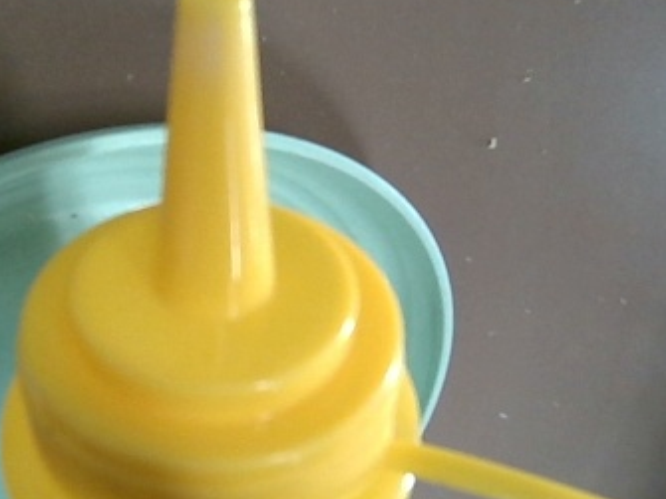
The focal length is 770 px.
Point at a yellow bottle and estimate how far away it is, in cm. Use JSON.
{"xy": [211, 402], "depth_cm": 10.1}
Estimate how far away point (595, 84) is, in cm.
24.3
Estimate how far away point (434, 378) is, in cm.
24.0
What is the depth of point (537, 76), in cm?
22.8
